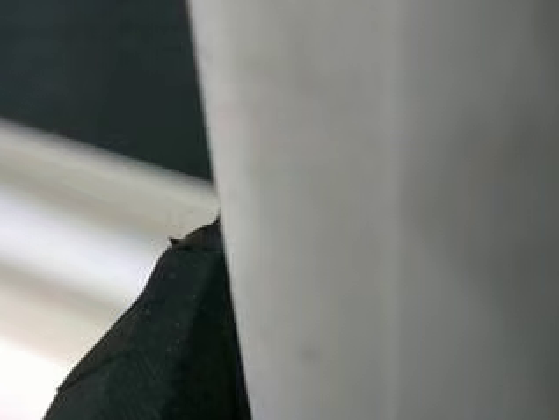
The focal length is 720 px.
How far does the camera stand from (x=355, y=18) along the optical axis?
0.049 m

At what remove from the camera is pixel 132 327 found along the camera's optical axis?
7.2cm

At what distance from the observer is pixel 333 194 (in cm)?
5.6

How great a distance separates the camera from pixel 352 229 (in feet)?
0.186

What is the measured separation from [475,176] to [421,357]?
0.65 inches

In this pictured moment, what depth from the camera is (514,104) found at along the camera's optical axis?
48mm

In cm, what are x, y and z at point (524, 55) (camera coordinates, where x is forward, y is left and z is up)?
(4.6, -1.7, 1.1)

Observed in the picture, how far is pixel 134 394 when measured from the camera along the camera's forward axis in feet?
0.216

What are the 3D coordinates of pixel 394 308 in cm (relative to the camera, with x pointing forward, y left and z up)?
(5.8, -0.9, -0.8)

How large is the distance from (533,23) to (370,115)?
0.013 metres

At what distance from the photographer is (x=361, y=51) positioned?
0.050 meters

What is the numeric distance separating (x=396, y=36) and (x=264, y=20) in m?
0.011

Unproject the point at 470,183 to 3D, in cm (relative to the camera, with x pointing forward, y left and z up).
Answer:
(5.1, -1.4, 0.2)

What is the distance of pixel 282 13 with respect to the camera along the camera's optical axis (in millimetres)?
53

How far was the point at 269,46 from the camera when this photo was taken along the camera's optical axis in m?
0.055
